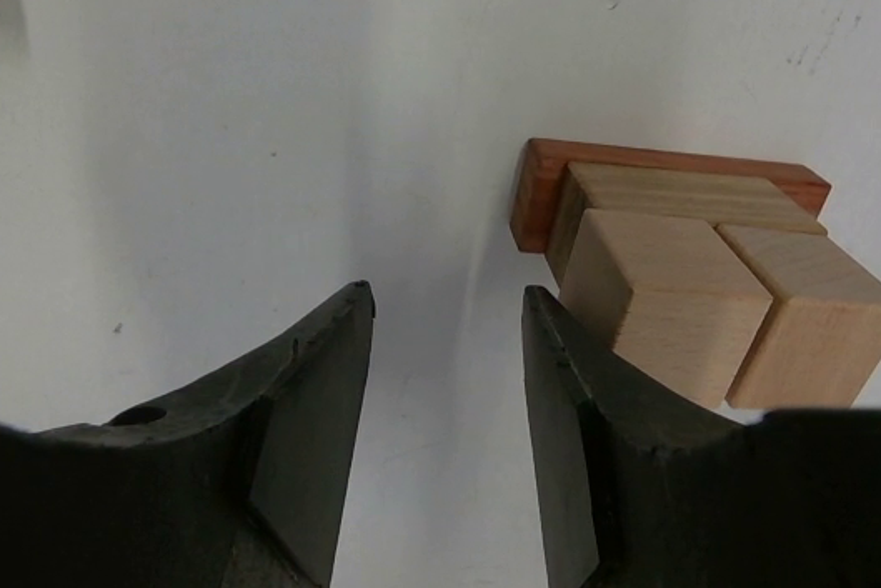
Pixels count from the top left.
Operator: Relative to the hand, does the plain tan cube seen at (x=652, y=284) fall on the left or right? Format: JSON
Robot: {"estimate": "right"}
